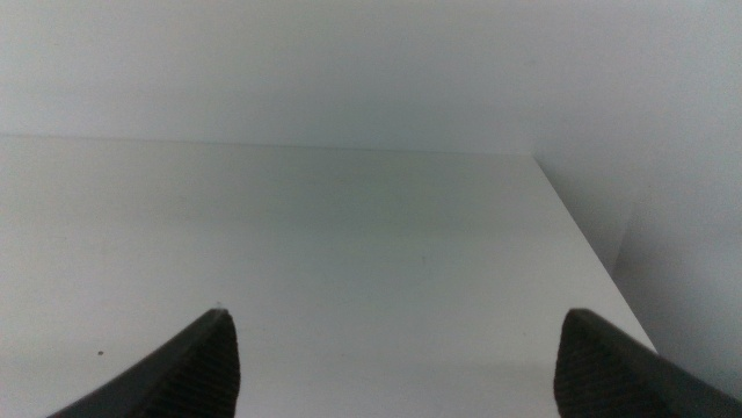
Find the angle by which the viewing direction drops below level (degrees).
~30°.
